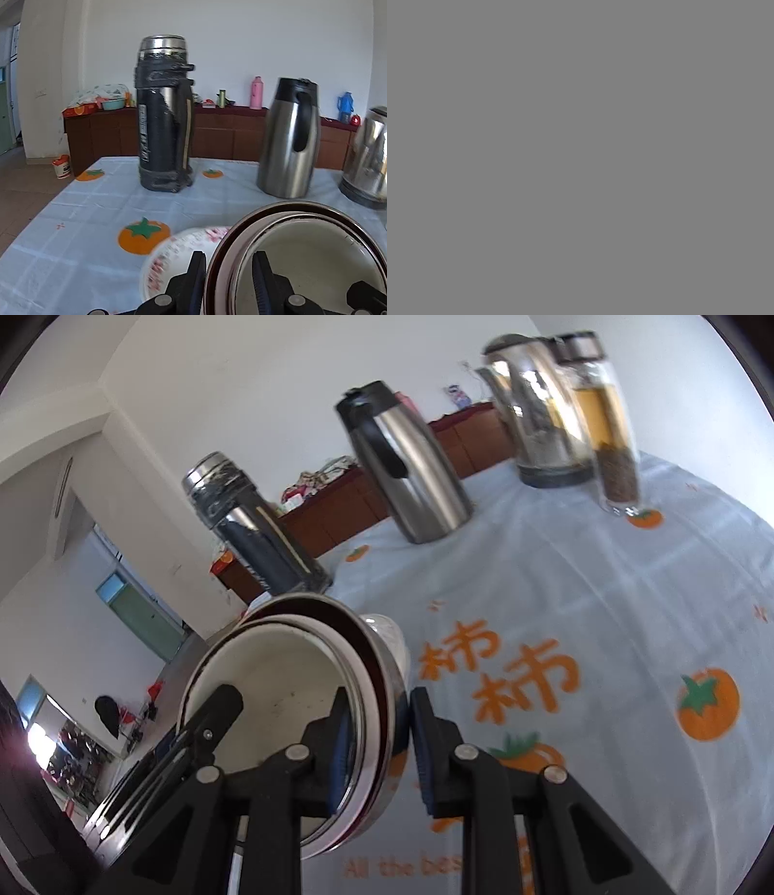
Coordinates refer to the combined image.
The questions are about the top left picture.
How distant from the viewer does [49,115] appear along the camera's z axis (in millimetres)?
2797

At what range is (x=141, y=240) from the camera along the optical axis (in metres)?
0.328

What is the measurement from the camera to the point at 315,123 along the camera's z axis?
16.00 inches

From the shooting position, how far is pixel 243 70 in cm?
225.4

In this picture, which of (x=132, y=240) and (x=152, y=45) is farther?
(x=152, y=45)

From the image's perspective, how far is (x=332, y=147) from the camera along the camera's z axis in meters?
1.950

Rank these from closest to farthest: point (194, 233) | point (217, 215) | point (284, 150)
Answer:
point (194, 233) → point (217, 215) → point (284, 150)

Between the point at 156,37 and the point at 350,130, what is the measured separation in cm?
220.2

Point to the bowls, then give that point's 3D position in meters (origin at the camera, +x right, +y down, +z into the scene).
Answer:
(321, 265), at (0.084, 0.069, 0.116)

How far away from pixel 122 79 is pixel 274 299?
2.805 metres

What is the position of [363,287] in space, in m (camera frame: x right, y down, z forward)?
(0.103, 0.076, 0.088)

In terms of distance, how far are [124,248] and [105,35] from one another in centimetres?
287.4

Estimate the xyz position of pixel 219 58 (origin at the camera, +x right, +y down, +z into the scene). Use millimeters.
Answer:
(241, -1094, 2256)

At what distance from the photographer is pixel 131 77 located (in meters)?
2.490

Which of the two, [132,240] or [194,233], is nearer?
[194,233]

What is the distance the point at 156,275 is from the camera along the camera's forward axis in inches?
8.57

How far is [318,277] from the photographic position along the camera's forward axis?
0.373 ft

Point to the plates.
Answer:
[171,258]

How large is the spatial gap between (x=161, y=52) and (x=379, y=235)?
0.553m
